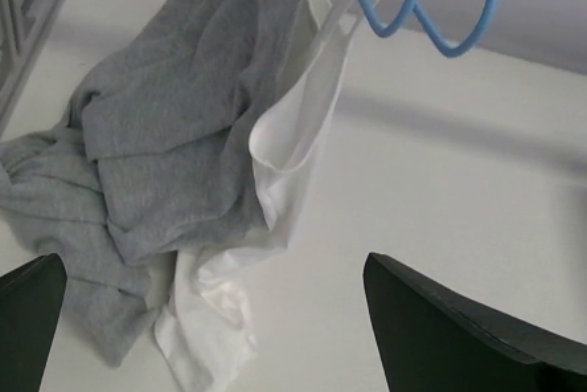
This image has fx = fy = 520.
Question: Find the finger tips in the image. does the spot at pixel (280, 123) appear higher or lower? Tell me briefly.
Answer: In the image, the spot at pixel (280, 123) appears higher than the finger tips.

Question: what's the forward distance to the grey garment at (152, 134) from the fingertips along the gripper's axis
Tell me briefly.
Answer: 215 millimetres more.

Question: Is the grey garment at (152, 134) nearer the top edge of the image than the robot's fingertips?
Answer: Yes.

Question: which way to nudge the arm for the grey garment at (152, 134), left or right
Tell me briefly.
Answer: Left, judging by the image.

